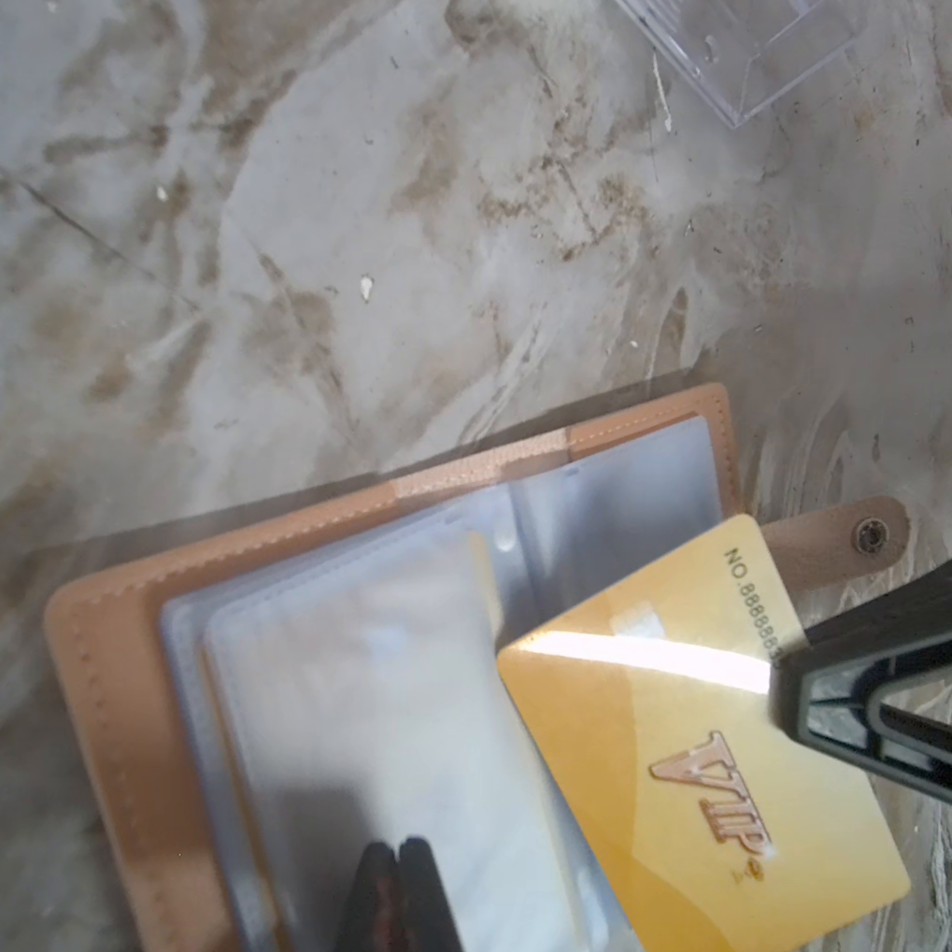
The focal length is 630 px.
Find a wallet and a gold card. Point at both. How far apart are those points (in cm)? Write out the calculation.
Wallet: pixel (104, 614), depth ≈ 8.7 cm
Gold card: pixel (739, 839), depth ≈ 12.2 cm
Difference across the image ≈ 11.6 cm
Depth difference = 12.2 − 8.7 = 3.5 cm
Distance = √(difference across the image² + depth difference²) = √(11.6² + 3.5²) = 12.1 cm
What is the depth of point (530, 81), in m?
0.137
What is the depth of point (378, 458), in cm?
11.4
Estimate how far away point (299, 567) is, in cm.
10.0
